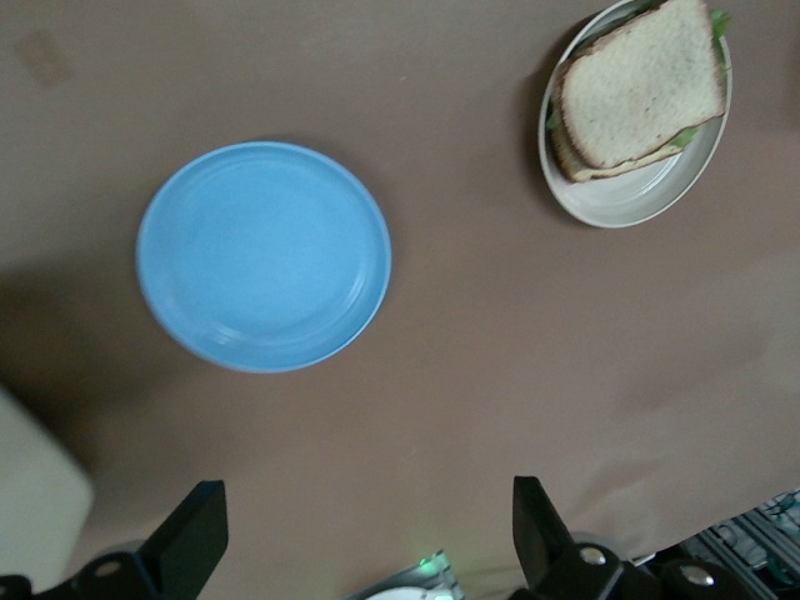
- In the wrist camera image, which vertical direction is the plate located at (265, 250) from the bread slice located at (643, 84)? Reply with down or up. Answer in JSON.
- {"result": "down"}
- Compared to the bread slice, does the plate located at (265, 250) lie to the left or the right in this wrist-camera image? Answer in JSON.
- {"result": "left"}
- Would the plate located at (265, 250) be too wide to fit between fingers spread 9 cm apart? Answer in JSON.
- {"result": true}
